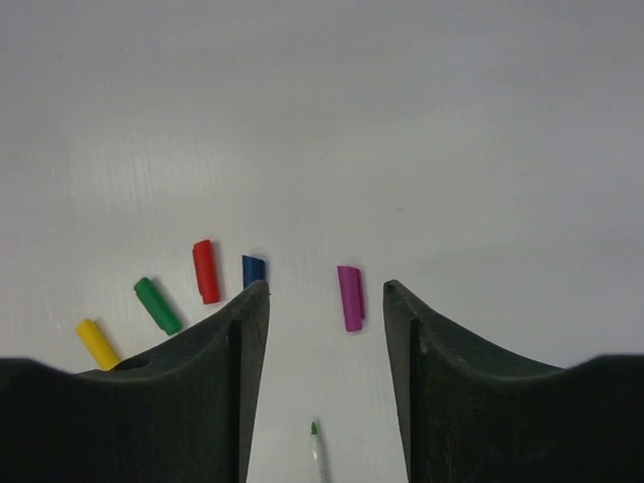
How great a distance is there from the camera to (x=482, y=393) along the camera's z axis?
2.03 inches

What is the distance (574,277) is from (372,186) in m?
0.137

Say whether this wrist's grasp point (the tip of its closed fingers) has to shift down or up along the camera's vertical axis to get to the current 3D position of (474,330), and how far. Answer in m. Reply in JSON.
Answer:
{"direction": "down", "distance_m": 0.037}

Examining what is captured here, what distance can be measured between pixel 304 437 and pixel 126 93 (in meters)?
0.266

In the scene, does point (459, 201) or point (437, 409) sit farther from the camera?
point (459, 201)

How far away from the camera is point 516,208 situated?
0.248m

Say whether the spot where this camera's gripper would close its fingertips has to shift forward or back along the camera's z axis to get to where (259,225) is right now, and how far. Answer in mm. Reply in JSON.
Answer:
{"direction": "forward", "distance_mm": 114}

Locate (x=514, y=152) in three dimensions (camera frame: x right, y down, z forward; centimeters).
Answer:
(11.8, -6.0, 24.9)

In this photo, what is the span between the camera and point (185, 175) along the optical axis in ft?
0.885

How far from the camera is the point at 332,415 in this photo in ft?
0.838

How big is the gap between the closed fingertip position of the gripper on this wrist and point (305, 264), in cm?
11.1

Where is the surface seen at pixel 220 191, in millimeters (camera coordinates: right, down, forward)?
(-73, -37, 267)

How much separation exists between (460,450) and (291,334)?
0.200m

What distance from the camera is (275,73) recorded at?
0.266 m

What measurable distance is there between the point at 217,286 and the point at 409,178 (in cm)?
14.5

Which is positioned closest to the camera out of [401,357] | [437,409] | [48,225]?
[437,409]

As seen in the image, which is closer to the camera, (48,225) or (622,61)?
(622,61)

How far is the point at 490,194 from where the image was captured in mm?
249

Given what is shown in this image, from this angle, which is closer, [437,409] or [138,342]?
[437,409]

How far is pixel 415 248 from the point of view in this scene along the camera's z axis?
0.253 metres

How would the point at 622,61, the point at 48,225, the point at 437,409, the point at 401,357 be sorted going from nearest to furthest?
the point at 437,409 < the point at 401,357 < the point at 622,61 < the point at 48,225

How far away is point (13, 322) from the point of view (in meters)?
0.279

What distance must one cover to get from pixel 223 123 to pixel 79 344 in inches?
7.25

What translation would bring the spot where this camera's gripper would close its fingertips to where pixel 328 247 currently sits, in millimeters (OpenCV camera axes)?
(1, -16, 109)

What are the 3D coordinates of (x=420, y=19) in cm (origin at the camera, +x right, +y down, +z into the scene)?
(6.0, -14.9, 25.7)

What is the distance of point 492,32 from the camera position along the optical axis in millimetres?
252

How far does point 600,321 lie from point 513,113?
140mm
